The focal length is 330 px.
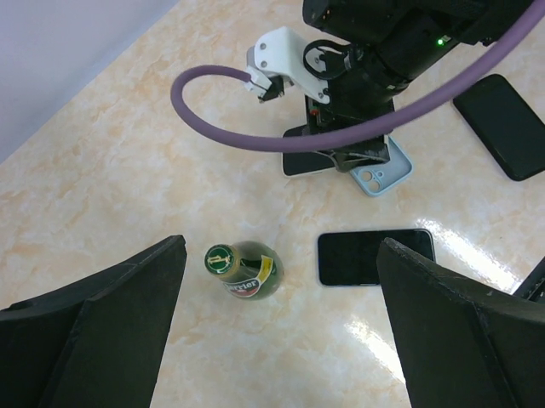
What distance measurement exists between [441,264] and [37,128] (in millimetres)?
682

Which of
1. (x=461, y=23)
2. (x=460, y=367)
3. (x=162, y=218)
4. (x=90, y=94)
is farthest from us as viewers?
(x=90, y=94)

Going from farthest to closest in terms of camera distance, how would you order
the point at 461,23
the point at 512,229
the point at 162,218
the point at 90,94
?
the point at 90,94, the point at 162,218, the point at 512,229, the point at 461,23

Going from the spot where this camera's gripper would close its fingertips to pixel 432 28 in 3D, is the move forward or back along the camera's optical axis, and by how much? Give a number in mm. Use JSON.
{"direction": "forward", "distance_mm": 81}

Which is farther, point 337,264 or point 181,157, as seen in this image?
point 181,157

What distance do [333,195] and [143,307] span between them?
0.38m

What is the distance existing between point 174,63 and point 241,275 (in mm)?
431

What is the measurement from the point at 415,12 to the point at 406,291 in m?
0.21

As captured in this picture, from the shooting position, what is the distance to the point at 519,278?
1.327 feet

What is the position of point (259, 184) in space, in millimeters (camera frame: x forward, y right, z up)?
(486, -26, 30)

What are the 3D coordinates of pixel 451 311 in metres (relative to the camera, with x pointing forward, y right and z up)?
(0.084, 0.044, -0.027)

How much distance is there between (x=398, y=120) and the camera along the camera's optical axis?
184mm

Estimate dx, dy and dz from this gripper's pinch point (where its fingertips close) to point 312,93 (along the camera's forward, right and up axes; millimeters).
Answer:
(152, 31, 120)

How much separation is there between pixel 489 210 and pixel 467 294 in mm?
416

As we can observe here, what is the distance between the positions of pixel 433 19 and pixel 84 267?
524 millimetres

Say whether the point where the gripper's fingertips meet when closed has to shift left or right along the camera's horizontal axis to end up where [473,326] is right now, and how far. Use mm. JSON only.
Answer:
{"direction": "right", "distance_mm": 43}

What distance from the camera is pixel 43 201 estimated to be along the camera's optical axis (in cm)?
53.4

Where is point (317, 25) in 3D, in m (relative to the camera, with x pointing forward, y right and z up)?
(0.231, 0.028, 0.126)

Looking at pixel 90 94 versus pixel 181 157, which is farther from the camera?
pixel 90 94

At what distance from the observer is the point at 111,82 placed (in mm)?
578

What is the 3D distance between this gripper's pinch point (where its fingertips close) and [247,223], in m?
0.33

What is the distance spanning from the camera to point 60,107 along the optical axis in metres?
0.58

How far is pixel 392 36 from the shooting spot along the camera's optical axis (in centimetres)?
25.1

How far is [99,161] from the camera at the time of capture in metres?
0.54

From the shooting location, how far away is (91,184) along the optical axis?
1.734 feet

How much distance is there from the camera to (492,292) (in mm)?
86

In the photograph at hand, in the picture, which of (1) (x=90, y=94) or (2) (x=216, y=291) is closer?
(2) (x=216, y=291)
